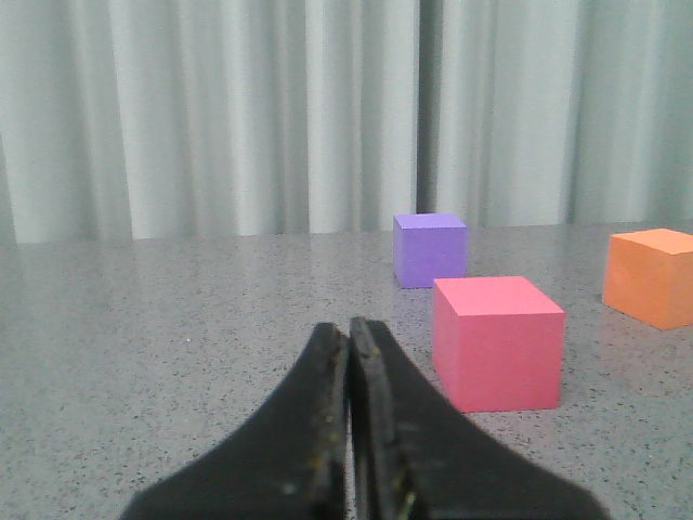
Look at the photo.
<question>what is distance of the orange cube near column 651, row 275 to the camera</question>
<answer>I'd estimate 41.9 centimeters.</answer>
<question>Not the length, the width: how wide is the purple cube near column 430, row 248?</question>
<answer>Close to 7.2 centimeters.</answer>
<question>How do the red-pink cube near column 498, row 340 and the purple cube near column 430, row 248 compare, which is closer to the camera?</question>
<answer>The red-pink cube.</answer>
